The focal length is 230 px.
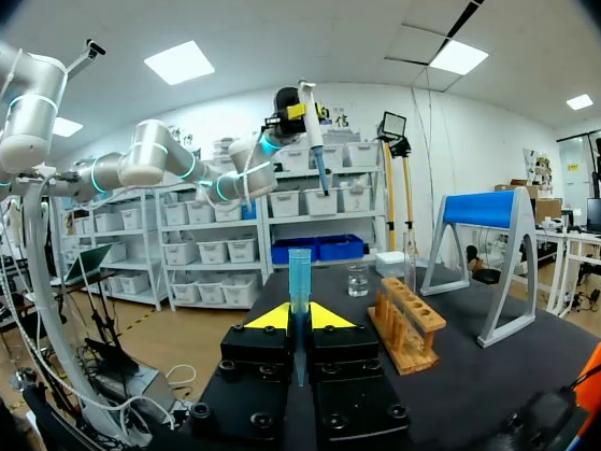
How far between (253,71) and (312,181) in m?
1.478

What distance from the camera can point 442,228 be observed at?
0.517 m

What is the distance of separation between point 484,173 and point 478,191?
308 millimetres

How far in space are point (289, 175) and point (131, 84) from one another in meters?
2.241

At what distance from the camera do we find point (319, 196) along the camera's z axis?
197.2 cm

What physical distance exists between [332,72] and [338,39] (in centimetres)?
63.6

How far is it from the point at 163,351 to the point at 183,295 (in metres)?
0.807

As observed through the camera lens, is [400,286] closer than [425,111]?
Yes

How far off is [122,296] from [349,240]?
2998mm

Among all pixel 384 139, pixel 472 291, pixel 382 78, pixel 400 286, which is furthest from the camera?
pixel 382 78

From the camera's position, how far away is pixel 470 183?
98.88 inches

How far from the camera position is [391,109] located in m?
2.494

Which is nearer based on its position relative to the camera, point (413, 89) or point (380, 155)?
point (380, 155)

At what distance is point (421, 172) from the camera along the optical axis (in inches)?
99.23

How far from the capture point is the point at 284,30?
58.29 inches

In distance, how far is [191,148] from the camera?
2.588 meters

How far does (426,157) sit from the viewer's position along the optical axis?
2.508 meters

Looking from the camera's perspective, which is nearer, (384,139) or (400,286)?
(400,286)

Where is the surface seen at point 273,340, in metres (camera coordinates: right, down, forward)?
(-0.011, 0.046, 0.082)

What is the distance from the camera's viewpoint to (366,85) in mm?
2486

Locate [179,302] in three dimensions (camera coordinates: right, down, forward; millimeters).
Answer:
(-1347, 859, 2154)

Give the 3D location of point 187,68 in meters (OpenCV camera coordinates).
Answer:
(-1.191, -1.647, 1.743)

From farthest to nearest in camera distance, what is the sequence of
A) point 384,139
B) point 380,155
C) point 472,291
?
point 380,155, point 384,139, point 472,291
